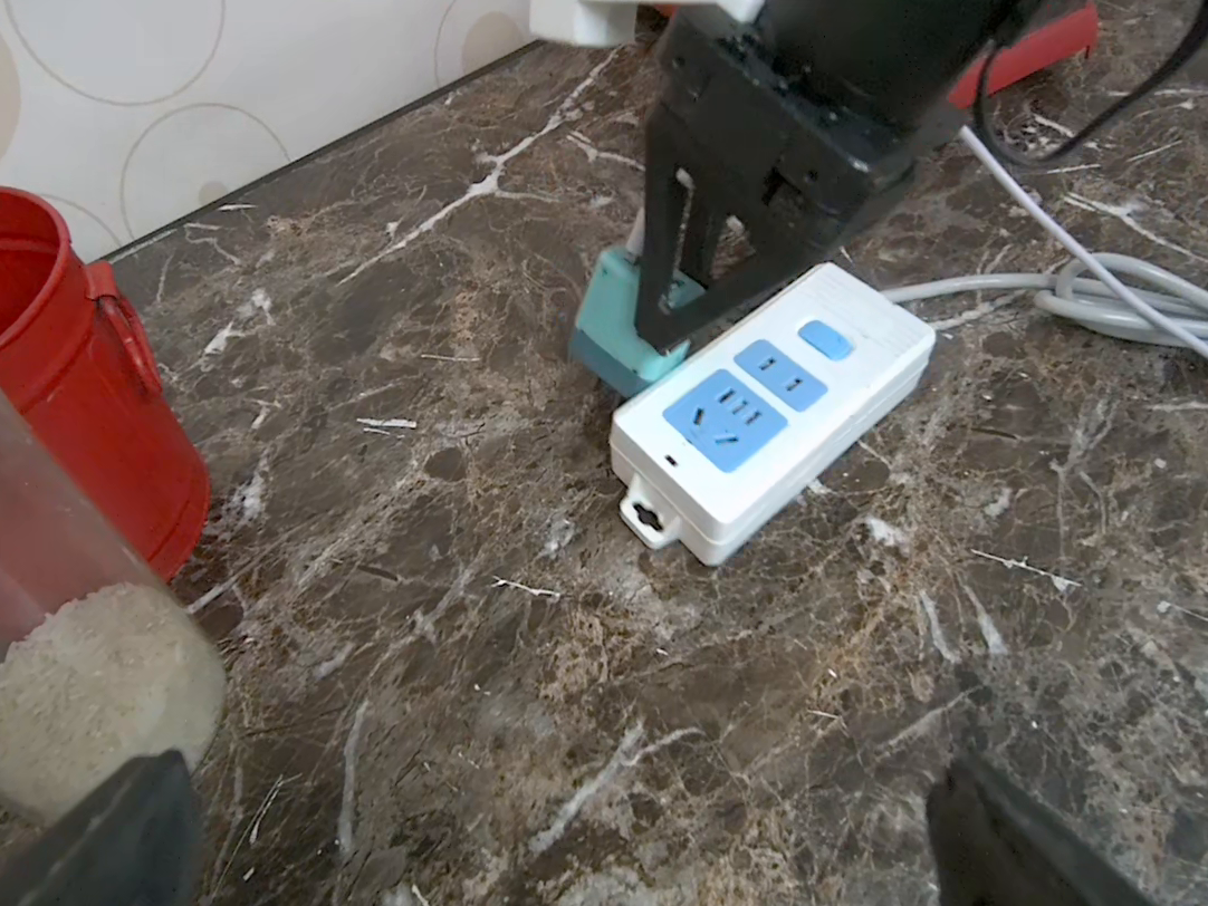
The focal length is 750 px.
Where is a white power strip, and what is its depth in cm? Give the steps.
Location: (777, 395)
Endpoints: (627, 524), (882, 297)
Apparent size = sqrt((882 - 627)**2 + (524 - 297)**2) = 341 px
Physical size ~ 13.1 cm
Depth = focal length * physical size / apparent size = 750 * 13.1 / 341 = 28.8 cm
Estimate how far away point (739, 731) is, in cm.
23.7
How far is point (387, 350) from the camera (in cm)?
34.9
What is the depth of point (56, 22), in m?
0.371
